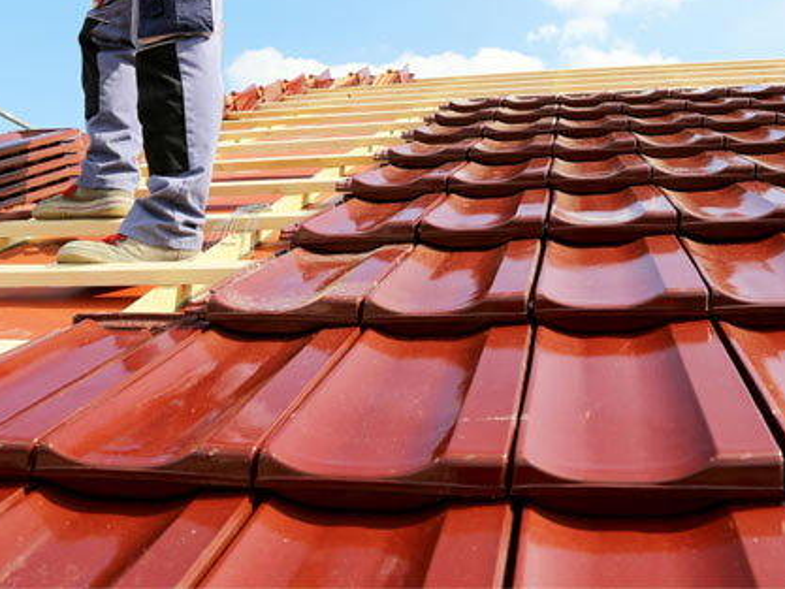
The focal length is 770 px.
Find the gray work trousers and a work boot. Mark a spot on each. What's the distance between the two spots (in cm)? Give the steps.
Gray work trousers: at (164, 63), depth ≈ 164.4 cm
Work boot: at (117, 253), depth ≈ 161.6 cm
Gap in the image plane ≈ 41.6 cm
Depth gap = 164.4 - 161.6 = 2.8 cm
Straight-line distance = √(gap in the image plane² + depth gap²) = √(41.6² + 2.8²) = 41.7 cm
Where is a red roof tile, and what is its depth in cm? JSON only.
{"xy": [640, 426], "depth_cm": 83.0}
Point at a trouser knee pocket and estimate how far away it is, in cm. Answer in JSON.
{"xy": [91, 68], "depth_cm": 204.5}
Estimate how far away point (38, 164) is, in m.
2.11
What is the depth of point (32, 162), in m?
2.09
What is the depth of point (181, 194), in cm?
167.3
